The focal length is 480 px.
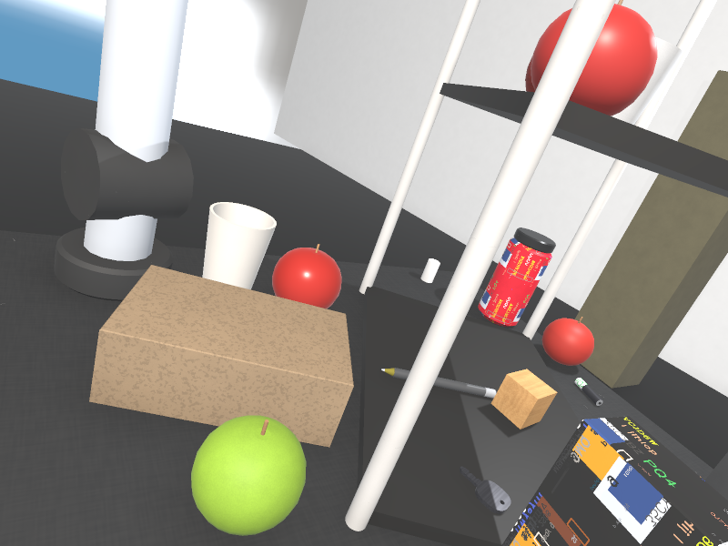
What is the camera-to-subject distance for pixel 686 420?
7.339 feet

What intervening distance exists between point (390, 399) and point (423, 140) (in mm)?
322

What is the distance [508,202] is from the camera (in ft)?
0.777

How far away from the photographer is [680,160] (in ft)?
0.772

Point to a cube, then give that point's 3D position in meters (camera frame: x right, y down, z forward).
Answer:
(523, 398), at (0.159, 0.125, 0.475)

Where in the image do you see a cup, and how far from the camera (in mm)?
(236, 243), 473 mm

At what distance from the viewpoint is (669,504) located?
0.177 meters

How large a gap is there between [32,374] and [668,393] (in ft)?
9.287

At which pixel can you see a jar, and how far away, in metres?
(516,277), 0.704 metres

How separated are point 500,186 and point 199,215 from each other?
8.191 ft

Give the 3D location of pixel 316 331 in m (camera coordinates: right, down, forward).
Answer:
(-0.042, 0.051, 0.415)

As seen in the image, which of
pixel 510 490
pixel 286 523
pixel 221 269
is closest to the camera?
pixel 286 523

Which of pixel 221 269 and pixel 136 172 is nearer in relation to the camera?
pixel 136 172

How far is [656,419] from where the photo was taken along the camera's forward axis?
7.030ft

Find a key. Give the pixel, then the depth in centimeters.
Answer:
[489, 493], 37.6 centimeters

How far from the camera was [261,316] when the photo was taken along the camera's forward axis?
0.409 metres

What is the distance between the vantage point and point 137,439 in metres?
0.333

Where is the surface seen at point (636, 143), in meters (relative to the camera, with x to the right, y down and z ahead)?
(0.133, -0.063, 0.232)

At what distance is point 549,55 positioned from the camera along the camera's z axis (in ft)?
1.046

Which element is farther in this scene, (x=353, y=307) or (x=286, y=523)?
(x=353, y=307)

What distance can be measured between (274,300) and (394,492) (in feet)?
0.636
